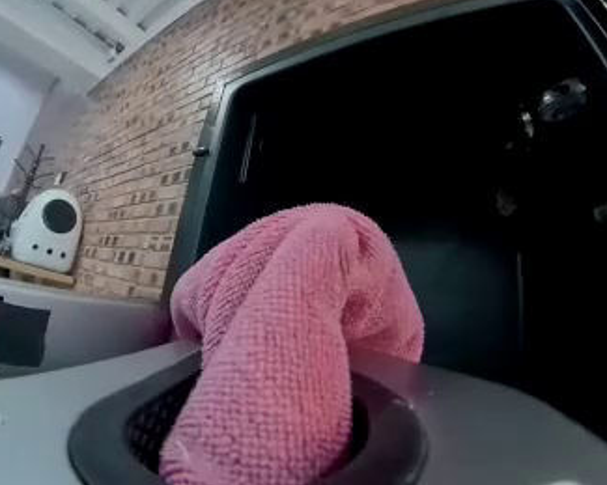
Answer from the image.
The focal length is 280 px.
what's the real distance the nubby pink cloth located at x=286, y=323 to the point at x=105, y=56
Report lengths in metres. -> Around 3.091 metres, point to point.
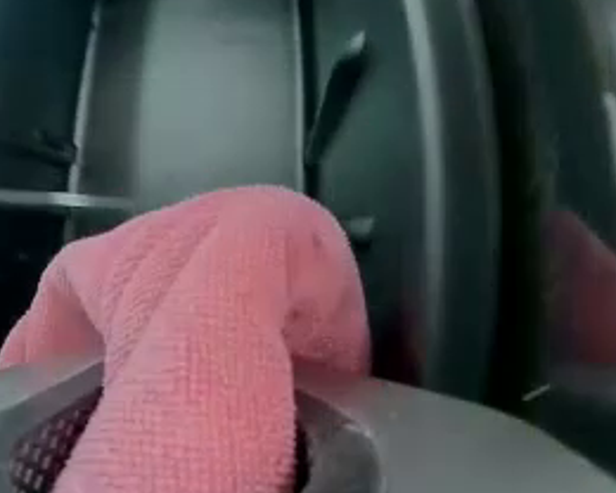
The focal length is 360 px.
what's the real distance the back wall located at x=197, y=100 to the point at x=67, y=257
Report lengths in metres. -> Around 0.329 metres, point to point.
